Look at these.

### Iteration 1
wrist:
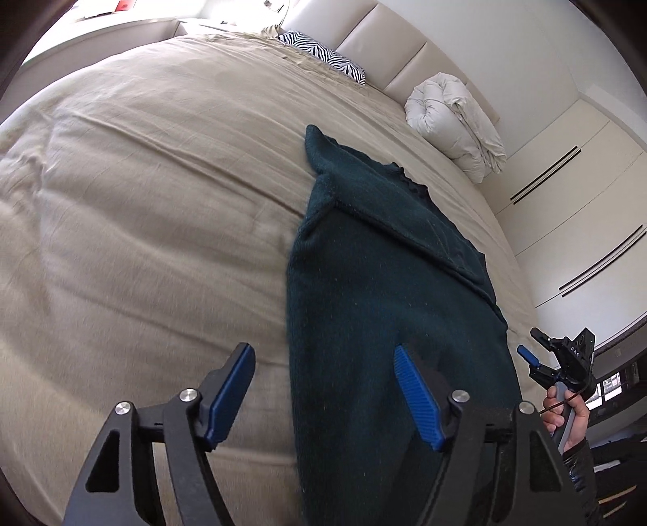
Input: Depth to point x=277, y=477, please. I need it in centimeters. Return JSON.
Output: {"result_cm": 10.9}
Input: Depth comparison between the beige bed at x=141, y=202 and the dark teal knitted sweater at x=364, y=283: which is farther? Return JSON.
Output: {"result": "dark teal knitted sweater"}

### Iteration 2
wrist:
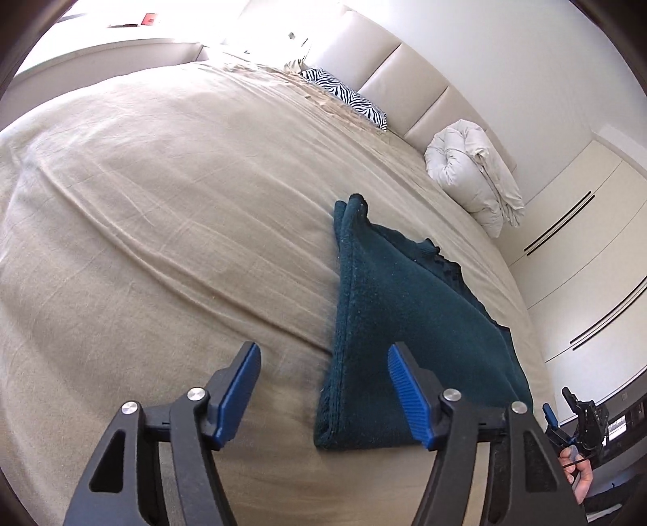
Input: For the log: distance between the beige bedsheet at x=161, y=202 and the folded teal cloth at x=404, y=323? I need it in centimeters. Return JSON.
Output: {"result_cm": 23.4}
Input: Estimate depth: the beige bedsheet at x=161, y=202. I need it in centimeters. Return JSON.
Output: {"result_cm": 14.7}
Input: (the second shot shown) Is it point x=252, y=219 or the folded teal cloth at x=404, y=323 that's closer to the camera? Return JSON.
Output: {"result": "point x=252, y=219"}
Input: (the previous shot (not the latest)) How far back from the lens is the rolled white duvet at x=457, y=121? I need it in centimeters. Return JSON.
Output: {"result_cm": 102.8}
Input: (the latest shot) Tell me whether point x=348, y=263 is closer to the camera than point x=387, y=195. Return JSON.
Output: {"result": true}
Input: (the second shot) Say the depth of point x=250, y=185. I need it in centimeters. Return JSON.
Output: {"result_cm": 21.9}
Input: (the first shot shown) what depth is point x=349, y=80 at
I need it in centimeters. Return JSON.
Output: {"result_cm": 105.0}
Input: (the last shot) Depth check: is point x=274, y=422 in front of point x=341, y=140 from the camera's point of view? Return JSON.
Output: {"result": true}
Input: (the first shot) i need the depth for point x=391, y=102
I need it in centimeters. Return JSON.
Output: {"result_cm": 134.2}
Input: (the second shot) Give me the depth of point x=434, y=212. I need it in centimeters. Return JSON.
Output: {"result_cm": 67.0}
